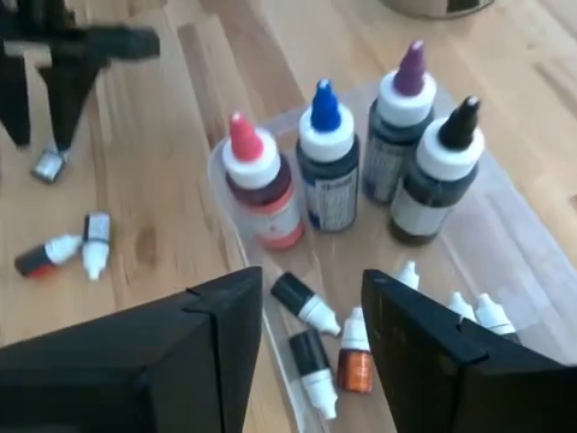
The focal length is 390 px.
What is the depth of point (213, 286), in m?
0.090
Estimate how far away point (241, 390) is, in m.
0.079
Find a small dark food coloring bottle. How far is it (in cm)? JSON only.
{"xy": [442, 170], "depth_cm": 18.4}
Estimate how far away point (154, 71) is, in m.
0.362
